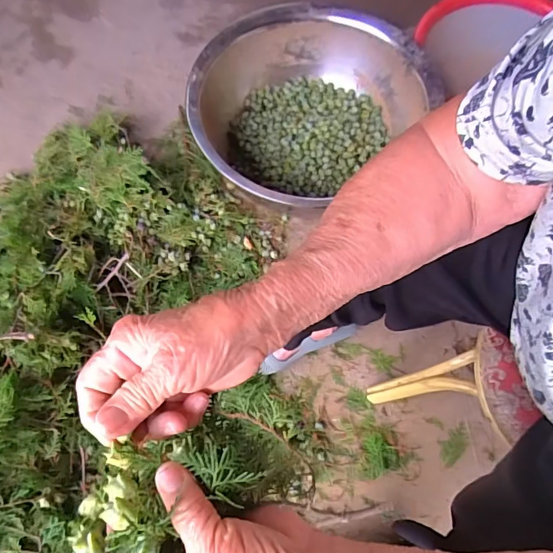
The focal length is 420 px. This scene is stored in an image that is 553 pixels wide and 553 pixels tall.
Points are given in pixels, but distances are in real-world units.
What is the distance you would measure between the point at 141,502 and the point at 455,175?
28.7cm

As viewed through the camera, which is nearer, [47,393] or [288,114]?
[47,393]

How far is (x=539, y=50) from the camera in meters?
0.255

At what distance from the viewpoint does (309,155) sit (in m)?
0.891

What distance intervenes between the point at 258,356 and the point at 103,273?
57.2 centimetres

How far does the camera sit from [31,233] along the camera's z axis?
2.362ft

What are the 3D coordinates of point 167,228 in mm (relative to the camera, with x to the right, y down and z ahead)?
(-208, -82, 788)

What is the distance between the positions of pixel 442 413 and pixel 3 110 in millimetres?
1151

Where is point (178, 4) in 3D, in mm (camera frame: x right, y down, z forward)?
(-253, -656, 1136)

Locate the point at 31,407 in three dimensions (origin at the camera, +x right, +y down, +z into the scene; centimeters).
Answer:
(-35.8, 19.2, 56.1)

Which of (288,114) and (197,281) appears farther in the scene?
(288,114)

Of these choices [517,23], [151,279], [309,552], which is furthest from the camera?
[517,23]

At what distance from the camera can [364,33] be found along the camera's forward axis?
0.922 m

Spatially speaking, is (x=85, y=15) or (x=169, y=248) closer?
(x=169, y=248)

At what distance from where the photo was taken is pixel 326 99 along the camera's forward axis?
3.163 feet

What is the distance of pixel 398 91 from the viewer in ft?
3.030

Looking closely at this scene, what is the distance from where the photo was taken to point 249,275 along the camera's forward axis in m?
0.803

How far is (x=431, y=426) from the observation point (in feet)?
2.396

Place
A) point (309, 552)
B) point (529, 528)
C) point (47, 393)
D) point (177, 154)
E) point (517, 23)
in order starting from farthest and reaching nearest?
1. point (517, 23)
2. point (177, 154)
3. point (47, 393)
4. point (529, 528)
5. point (309, 552)

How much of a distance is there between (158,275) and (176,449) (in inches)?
21.31

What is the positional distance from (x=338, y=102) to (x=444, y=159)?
712mm

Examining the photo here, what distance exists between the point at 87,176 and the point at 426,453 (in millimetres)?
782

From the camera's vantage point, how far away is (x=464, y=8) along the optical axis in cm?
98.1
